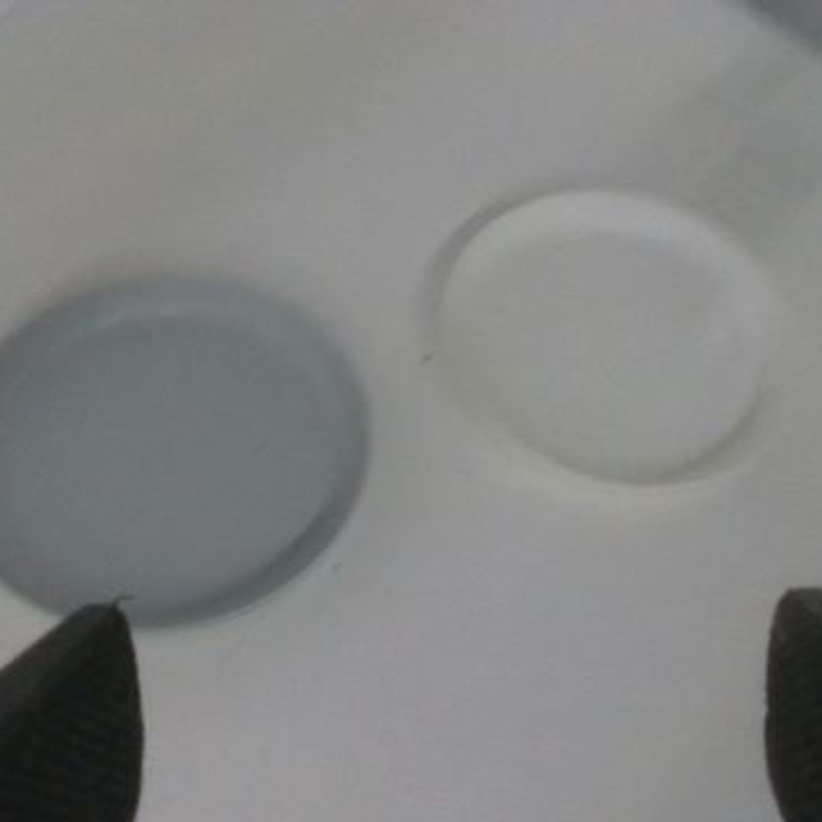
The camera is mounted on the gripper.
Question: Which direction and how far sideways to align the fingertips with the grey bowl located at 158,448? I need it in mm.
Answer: Left 127 mm.

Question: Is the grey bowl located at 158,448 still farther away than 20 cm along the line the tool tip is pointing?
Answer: Yep.

